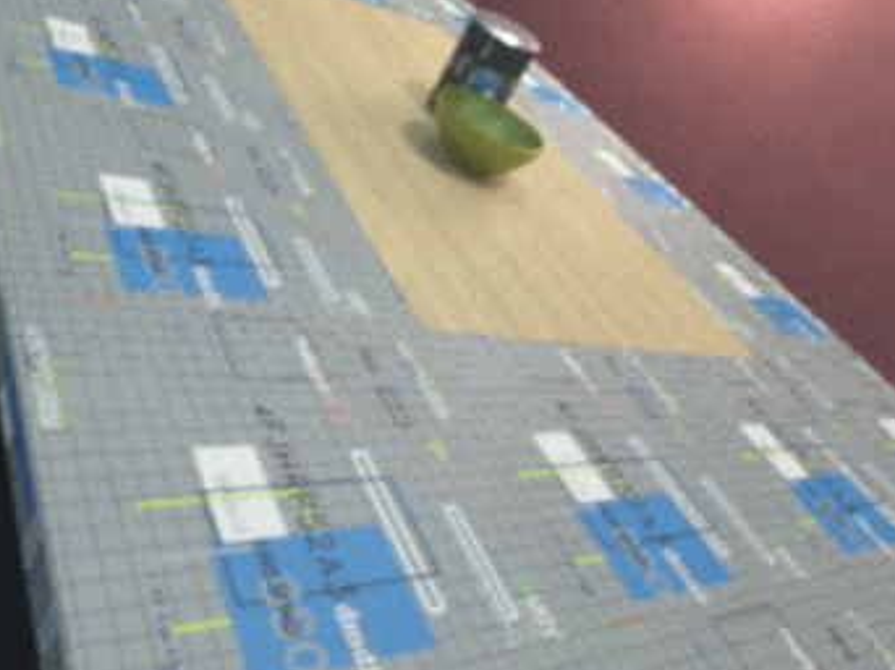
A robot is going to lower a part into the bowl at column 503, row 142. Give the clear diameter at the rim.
Approximately 104 mm.
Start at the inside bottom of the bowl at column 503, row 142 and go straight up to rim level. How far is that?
Approximately 50 mm.
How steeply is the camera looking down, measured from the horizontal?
Approximately 30 degrees.
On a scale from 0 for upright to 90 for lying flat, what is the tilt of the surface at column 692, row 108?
Approximately 0 degrees.
